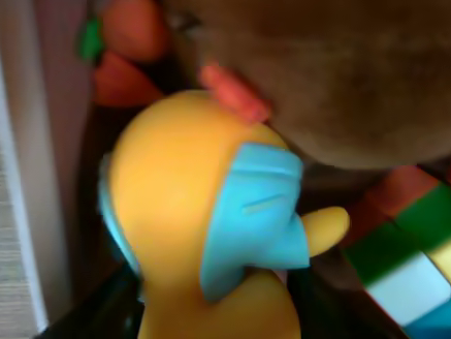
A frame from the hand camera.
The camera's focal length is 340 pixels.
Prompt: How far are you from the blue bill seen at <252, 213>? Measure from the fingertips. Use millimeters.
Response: 30

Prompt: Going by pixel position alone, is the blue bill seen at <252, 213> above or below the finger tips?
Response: Above

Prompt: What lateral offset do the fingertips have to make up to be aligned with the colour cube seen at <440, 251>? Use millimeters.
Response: right by 78

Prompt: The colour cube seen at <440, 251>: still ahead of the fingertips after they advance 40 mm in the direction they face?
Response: Nope

